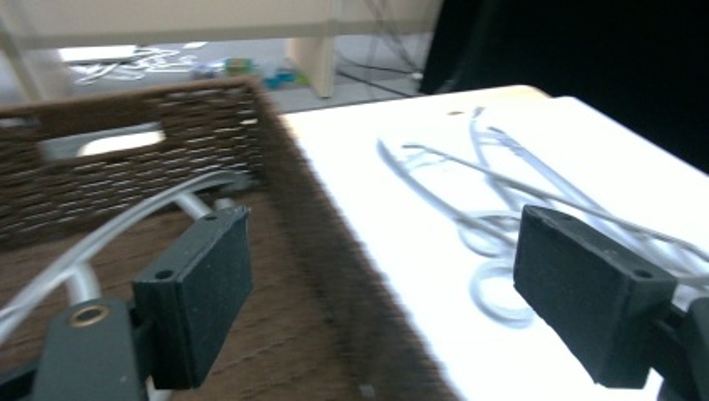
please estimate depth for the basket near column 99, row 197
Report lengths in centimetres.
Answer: The depth is 32.2 centimetres.
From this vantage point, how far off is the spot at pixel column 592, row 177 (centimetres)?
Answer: 49.3 centimetres or so.
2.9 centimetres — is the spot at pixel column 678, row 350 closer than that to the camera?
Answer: no
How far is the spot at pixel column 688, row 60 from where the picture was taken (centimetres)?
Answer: The depth is 86.4 centimetres.
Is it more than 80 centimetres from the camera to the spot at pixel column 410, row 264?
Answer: no
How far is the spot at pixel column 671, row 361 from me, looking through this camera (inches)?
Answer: Approximately 2.5 inches.
